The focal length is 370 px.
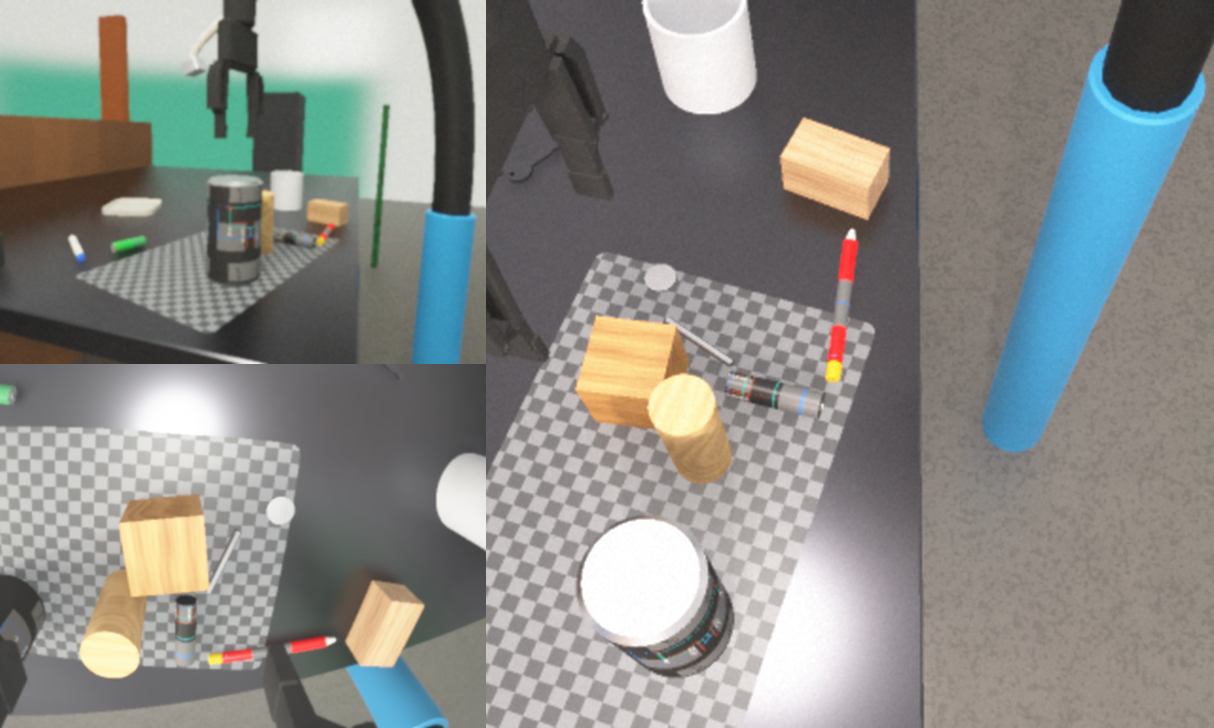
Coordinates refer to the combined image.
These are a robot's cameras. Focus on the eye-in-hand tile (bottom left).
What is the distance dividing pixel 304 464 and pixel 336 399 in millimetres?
57

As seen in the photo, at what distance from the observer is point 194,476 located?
0.889 feet

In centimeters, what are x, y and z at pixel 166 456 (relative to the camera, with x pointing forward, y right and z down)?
(26.2, -5.5, -6.5)

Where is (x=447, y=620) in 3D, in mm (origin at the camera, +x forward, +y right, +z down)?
(376, 232, 85)

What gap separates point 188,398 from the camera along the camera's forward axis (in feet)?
0.815

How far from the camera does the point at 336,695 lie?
137.9 centimetres

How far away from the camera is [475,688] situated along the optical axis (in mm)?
1583

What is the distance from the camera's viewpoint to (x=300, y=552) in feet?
1.017

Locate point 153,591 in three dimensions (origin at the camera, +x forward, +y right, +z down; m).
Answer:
(0.244, -0.059, 0.031)

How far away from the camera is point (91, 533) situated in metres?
0.275

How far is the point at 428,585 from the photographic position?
350 mm

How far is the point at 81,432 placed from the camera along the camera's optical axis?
24.4cm

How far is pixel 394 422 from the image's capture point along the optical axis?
0.280 meters
